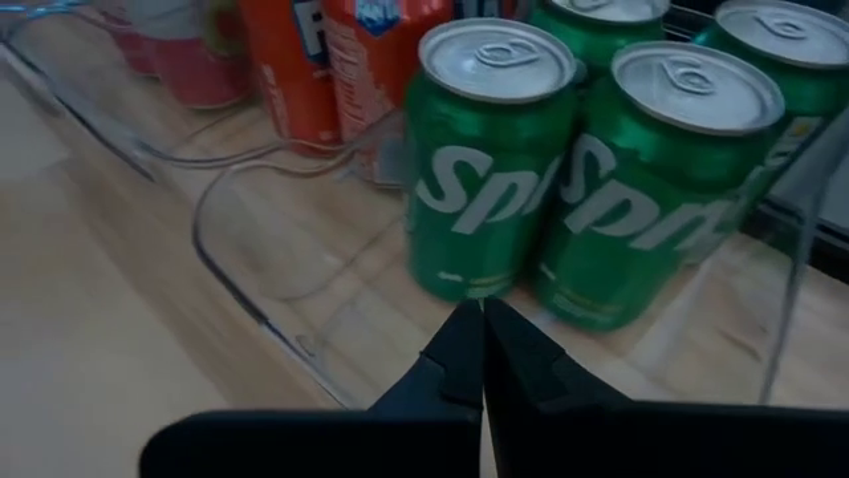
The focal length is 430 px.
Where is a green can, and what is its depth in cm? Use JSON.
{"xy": [491, 97], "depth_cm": 14.2}
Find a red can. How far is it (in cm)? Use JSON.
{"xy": [284, 21], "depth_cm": 24.3}
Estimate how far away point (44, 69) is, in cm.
36.1
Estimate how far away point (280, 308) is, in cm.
23.1
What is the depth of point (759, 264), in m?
0.257
